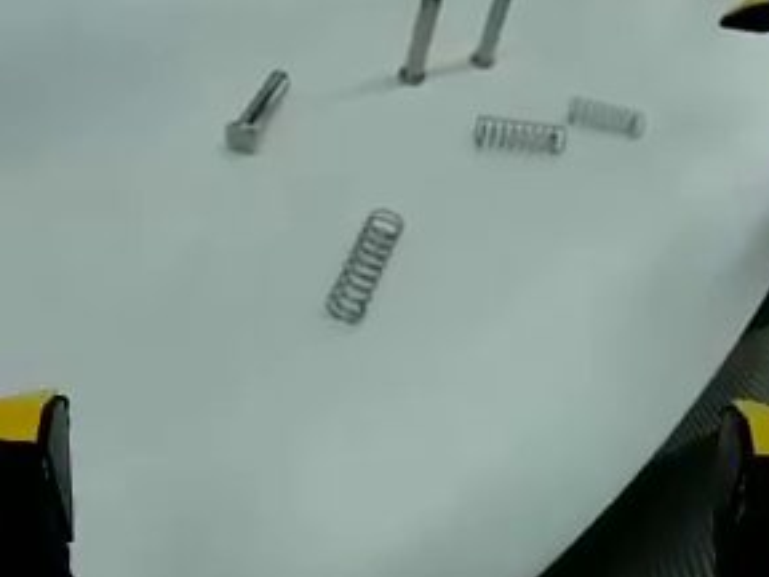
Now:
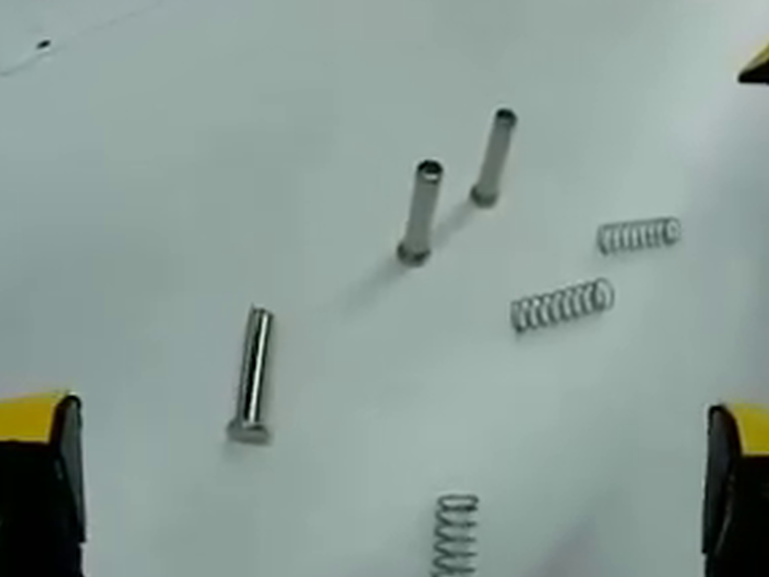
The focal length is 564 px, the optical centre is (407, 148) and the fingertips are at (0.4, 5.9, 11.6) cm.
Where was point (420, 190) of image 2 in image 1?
[422, 16]
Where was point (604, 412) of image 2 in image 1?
[536, 217]
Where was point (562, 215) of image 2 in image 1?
[543, 84]
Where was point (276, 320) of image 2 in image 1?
[290, 82]
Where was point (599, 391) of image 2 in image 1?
[536, 202]
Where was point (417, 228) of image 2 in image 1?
[416, 52]
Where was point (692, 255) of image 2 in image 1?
[652, 148]
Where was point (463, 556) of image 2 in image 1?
[378, 268]
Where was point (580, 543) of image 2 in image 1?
[484, 298]
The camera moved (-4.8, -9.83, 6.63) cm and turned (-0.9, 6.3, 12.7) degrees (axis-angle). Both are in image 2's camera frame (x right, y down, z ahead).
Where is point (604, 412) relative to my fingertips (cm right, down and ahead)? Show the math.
In image 1: (536, 217)
Lens distortion: too large to triangulate
Depth ≈ 22.1 cm
Right of the camera ≈ 8.8 cm
Down from the camera ≈ 11.8 cm
From the fingertips = (right, down, depth) − fingertips = (8.8, 11.8, 22.1) − (0.4, 5.9, 11.6) = (8.4, 5.9, 10.5) cm
Between the fingers? no
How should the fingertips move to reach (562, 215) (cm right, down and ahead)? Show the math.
In image 1: (543, 84)
Lens distortion: small
With the camera's turn undone = (543, 84) rotated by (0.9, -6.3, -12.7) degrees = (462, 55)
Parallax in y = 55 − 215 = -160 px
Pixels from centre = 55 − 148 = -93 px
Depth = (focal length × move down − pixels from centre × move ahead) ÷ parallax = (564 × (-9.83) − (-93) × 6.63) ÷ (-160) = (-5544.12 − (-616.59)) ÷ (-160) = -4927.53 ÷ (-160) = 30.8 cm
Right of the camera ≈ 8.7 cm
Down from the camera ≈ 3.7 cm
From the fingertips = (right, down, depth) − fingertips = (8.7, 3.7, 30.8) − (0.4, 5.9, 11.6) = (8.3, -2.2, 19.2) cm
Between the fingers? no
